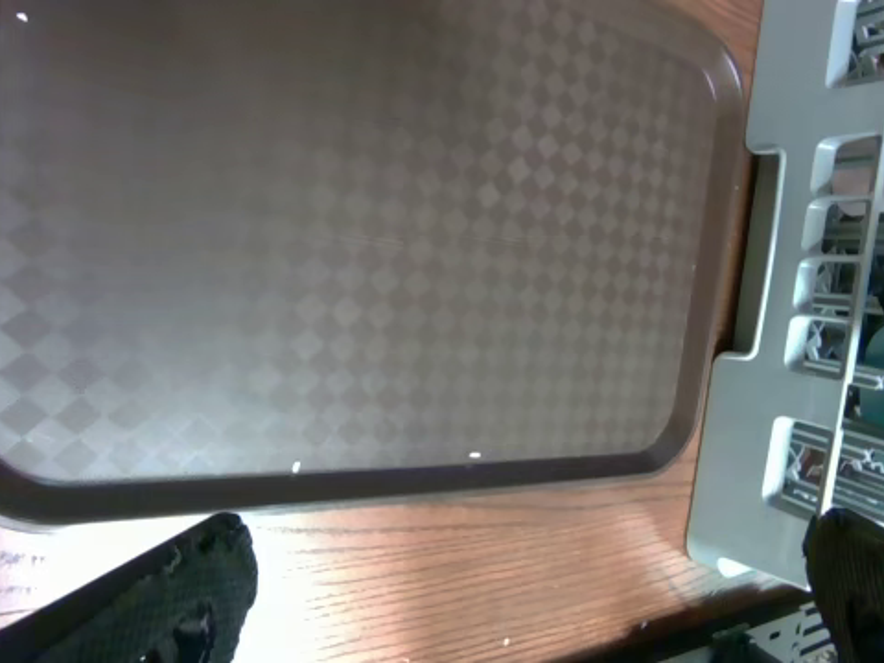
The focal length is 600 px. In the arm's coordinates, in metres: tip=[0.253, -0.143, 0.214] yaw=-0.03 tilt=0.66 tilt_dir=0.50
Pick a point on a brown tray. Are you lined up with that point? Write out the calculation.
Brown tray: pixel (334, 223)
Where the gripper would land if it went straight down: (254, 346)
Error right in the image ≈ 0.038 m
Error up in the image ≈ 0.057 m
Image right, in the arm's axes = (cos(yaw), sin(yaw)) = (cos(-0.03), sin(-0.03)) = (1.000, -0.030)
Image up, in the arm's axes = (-sin(yaw), cos(yaw)) = (0.030, 1.000)
Move = error right × image right + error up × image up = 0.038 × (1.000, -0.030) + 0.057 × (0.030, 1.000) = (0.040, 0.056) m
Target = tip + move = (0.253, -0.143) + (0.040, 0.056) = (0.293, -0.087) m
Distance to move = √(0.040² + 0.056²) = 0.069 m
Lined up (within 0.02 m)? 0.069 ≥ 0.02, so no
